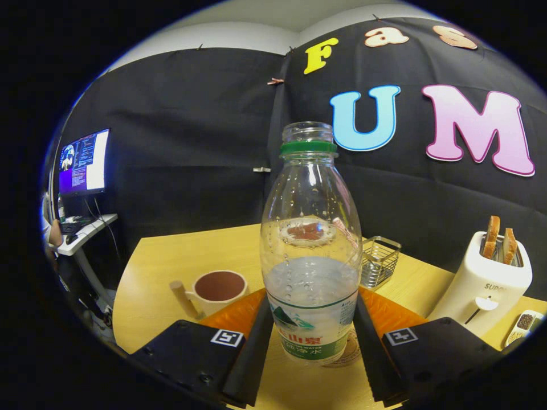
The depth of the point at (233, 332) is 7.6 centimeters.
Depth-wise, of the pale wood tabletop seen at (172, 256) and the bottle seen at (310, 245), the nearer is the bottle.
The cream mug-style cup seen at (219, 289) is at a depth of 25.2 centimeters.
